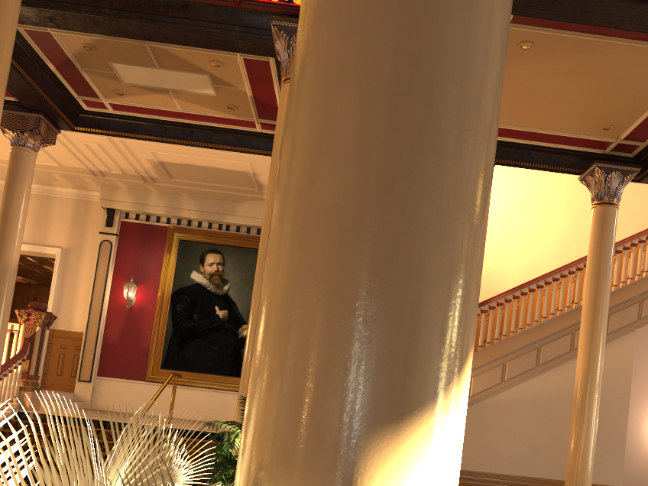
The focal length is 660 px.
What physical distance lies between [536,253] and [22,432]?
11.1 m

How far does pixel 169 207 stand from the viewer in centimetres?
1495

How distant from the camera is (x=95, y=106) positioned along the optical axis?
35.2ft

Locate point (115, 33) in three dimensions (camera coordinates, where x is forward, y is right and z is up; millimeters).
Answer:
(7919, -2285, 2231)

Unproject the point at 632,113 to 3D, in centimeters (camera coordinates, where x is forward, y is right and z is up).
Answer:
(854, 387, 162)

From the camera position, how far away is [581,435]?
8493 mm

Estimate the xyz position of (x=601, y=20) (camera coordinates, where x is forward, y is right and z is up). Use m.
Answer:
(6.37, 2.52, 2.02)

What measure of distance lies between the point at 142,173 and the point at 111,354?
12.9 ft

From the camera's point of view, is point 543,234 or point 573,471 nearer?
point 573,471

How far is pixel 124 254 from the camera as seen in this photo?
49.6ft

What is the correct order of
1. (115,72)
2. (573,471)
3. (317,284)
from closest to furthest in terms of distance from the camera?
(317,284), (573,471), (115,72)

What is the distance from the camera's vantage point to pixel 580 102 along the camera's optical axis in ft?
27.8

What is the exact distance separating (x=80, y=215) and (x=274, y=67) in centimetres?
850

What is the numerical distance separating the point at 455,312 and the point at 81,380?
48.1 ft

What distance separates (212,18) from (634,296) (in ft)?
26.4

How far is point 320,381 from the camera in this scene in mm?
885

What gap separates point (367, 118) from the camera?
3.18 feet

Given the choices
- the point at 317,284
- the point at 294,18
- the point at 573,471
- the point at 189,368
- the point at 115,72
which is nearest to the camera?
the point at 317,284

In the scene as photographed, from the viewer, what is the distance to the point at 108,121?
35.9 feet

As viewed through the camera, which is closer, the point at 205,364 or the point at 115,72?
the point at 115,72

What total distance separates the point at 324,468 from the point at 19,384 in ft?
36.7

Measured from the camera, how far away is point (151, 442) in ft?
5.86

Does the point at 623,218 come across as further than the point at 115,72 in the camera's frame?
Yes
